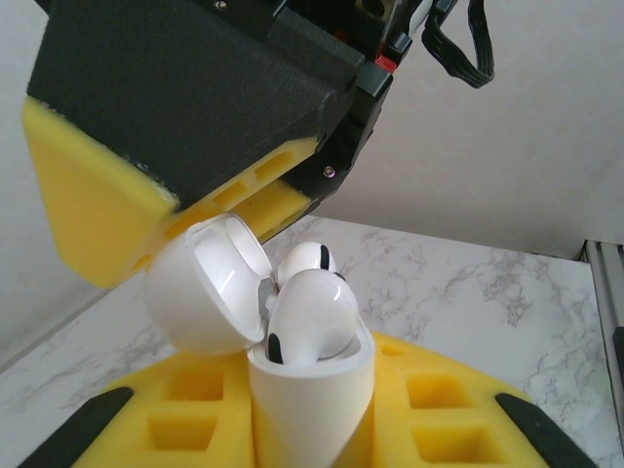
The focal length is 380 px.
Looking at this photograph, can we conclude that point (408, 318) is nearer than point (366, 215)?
Yes

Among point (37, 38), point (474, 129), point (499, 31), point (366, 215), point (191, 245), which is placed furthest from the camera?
point (366, 215)

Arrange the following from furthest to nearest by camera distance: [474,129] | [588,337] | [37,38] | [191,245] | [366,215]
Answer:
[366,215]
[474,129]
[37,38]
[588,337]
[191,245]

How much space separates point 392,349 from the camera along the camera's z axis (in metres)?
0.07

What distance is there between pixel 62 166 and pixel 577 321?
59.7 centimetres

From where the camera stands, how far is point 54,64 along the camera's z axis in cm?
6.8

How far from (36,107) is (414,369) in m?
0.08

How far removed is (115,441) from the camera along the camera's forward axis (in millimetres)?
49

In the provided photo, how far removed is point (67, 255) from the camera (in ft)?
0.29

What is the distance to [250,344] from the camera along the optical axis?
0.06 m

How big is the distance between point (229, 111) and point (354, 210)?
30.08 inches

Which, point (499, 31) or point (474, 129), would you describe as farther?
point (474, 129)

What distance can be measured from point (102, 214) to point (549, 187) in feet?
2.33

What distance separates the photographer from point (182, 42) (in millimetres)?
69

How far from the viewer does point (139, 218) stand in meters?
0.07

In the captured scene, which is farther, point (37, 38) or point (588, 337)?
point (37, 38)

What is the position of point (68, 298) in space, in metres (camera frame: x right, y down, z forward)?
(-0.394, 0.107, 0.614)

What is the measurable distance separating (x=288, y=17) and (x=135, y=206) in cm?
4.7

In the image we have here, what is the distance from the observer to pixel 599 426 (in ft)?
1.25

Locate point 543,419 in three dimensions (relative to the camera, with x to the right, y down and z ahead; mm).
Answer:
(34, 27, 55)

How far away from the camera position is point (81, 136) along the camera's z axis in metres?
0.07

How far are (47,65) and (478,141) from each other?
0.67 meters

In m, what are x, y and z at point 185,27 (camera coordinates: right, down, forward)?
(-0.023, -0.038, 0.069)
